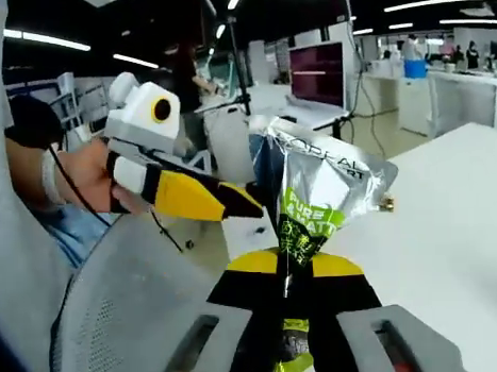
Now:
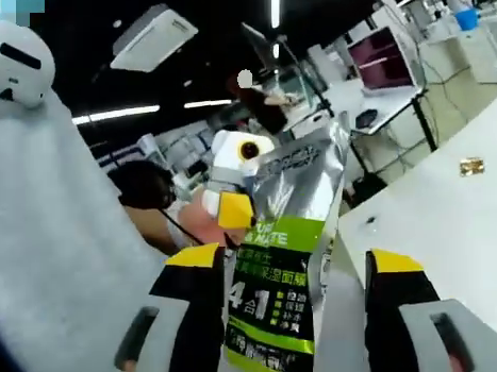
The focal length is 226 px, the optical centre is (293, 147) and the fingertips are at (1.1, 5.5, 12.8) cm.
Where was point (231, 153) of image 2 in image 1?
[144, 108]
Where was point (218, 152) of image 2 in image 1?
[130, 105]
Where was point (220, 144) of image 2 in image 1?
[135, 96]
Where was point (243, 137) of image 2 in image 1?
[161, 93]
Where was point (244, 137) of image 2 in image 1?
[162, 93]
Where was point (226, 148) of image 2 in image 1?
[140, 101]
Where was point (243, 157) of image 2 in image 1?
[154, 117]
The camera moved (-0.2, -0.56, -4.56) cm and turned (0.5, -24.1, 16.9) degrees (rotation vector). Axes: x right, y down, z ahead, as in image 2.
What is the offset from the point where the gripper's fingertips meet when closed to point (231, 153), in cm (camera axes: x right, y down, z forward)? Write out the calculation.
Match in image 1: (144, 108)
Lens distortion: too large to triangulate
Depth ≈ 25.1 cm
Right of the camera ≈ -7.1 cm
Down from the camera ≈ 0.7 cm
From the fingertips = (right, down, depth) − fingertips = (-7.1, 0.7, 25.1) − (1.1, 5.5, 12.8) = (-8.2, -4.8, 12.3) cm
Would the fingertips close on that exact spot? no
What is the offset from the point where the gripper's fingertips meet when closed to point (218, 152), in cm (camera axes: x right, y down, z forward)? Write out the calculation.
Match in image 1: (130, 105)
Lens distortion: too large to triangulate
Depth ≈ 25.4 cm
Right of the camera ≈ -8.7 cm
Down from the camera ≈ 0.6 cm
From the fingertips = (right, down, depth) − fingertips = (-8.7, 0.6, 25.4) − (1.1, 5.5, 12.8) = (-9.8, -4.9, 12.6) cm
Would the fingertips close on that exact spot? no
